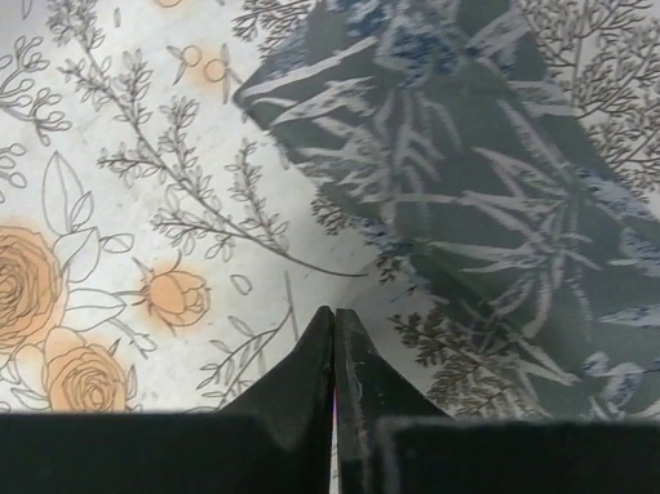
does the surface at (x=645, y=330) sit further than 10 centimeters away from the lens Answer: Yes
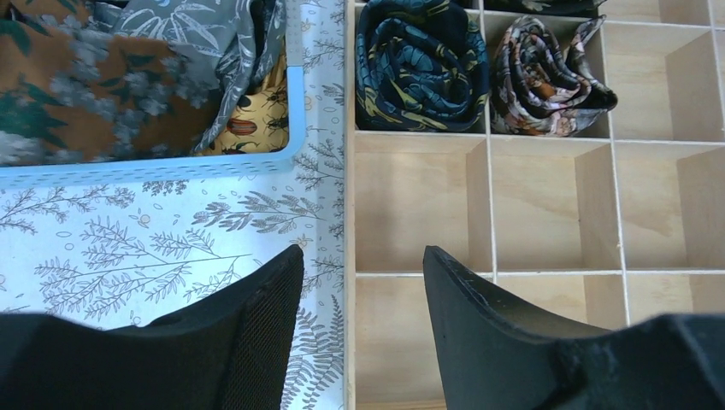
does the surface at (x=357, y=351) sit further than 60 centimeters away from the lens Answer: No
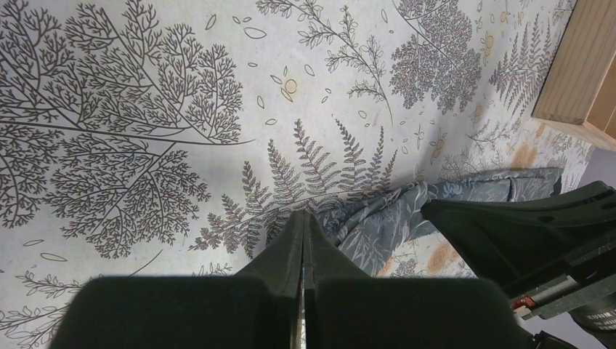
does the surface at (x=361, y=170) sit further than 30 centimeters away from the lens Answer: No
